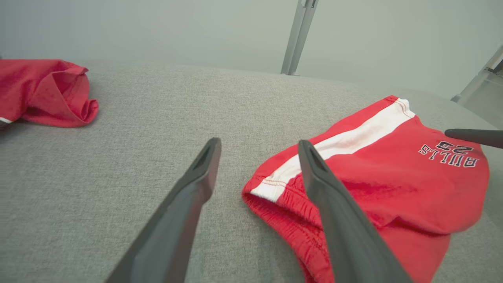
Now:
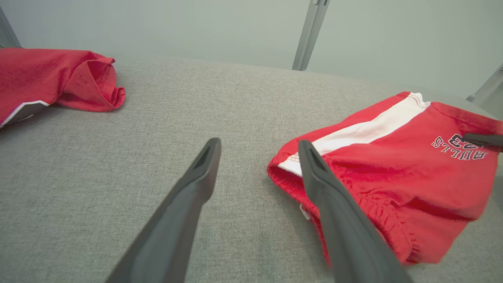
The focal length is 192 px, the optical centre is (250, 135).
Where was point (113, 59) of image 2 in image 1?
[85, 68]
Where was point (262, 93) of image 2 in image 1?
[248, 101]
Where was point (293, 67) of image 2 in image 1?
[281, 72]
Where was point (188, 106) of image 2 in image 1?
[168, 118]
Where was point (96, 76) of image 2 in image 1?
[64, 88]
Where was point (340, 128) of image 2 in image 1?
[329, 139]
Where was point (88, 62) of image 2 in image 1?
[53, 74]
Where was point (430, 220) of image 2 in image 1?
[425, 241]
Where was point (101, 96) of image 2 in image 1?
[70, 111]
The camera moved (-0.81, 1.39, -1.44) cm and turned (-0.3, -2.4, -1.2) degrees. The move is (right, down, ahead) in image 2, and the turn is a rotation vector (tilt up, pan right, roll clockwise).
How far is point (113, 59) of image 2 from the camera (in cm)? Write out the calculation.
Same point in image 1: (85, 68)
Lens distortion: too large to triangulate
Estimated depth: about 23.7 cm
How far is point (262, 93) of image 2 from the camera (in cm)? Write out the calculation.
Same point in image 1: (248, 101)
Lens distortion: small
Without the rotation = (248, 101) rotated by (0.3, 2.4, 1.2) degrees = (257, 100)
Disparity in y = 100 - 93 = 7 px, too small to triangulate
Estimated depth: about 29.7 cm
